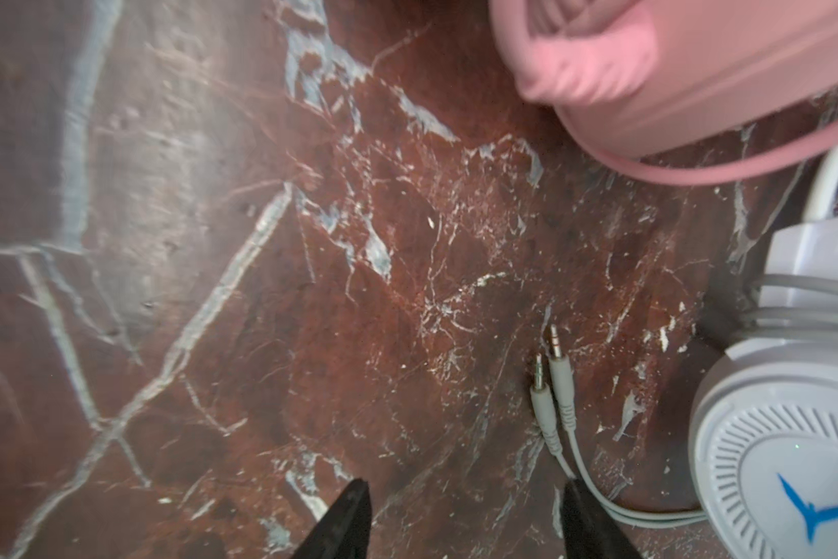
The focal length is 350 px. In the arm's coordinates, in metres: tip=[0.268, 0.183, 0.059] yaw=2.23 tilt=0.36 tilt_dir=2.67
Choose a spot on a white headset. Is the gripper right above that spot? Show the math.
White headset: at (832, 504)
Where the gripper would land: (421, 395)
Error right in the picture: about 0.107 m
Error up in the picture: about -0.011 m
Picture right, in the arm's axes = (cos(yaw), sin(yaw)) = (cos(2.23), sin(2.23)) = (-0.612, 0.790)
Picture up, in the arm's axes = (-sin(yaw), cos(yaw)) = (-0.790, -0.612)
Move = error right * picture right + error up * picture up = 0.107 * (-0.612, 0.790) + (-0.011) * (-0.790, -0.612) = (-0.057, 0.091) m
New position = tip + move = (0.268, 0.183) + (-0.057, 0.091) = (0.211, 0.274) m
Distance to move = sqrt((-0.057)^2 + 0.091^2) = 0.107 m
Lined up (within 0.02 m)? 0.107 >= 0.02, so no
